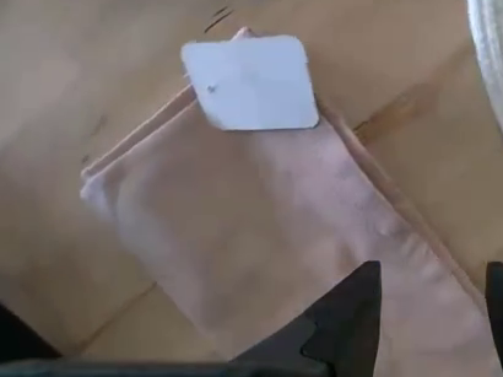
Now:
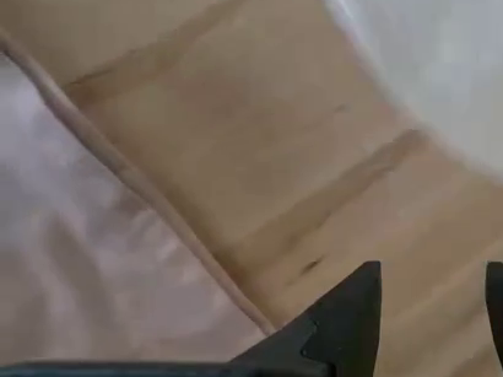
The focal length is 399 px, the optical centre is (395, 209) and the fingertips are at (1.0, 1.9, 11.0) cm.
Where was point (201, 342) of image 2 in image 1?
[455, 354]
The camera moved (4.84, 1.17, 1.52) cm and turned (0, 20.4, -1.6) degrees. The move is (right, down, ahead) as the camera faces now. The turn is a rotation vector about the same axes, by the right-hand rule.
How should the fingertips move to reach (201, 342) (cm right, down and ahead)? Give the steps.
Match in image 1: (455, 354)
Lens distortion: small
Without the rotation = (455, 354) rotated by (0, -20.4, 1.6) degrees = (307, 355)
Disparity in x = 307 - 201 = 106 px
Pixels from centre = 307 - 395 = -88 px
Depth = (focal length * move right - pixels from centre * move ahead) / disparity = (399 * 4.84 - (-88) * 1.52) / 106 = (1931.16 - (-133.76)) / 106 = 2064.92 / 106 = 19.5 cm
Right of the camera = (x - centre x) * depth / focal length = (201 - 395) * 19.5 / 399 = -9.5 cm
Down from the camera = (y - centre y) * depth / focal length = (342 - 209) * 19.5 / 399 = 6.5 cm
Offset = (right, down, depth) - fingertips = (-9.5, 6.5, 19.5) - (1.0, 1.9, 11.0) = (-10.5, 4.6, 8.5) cm
Between the fingers? no
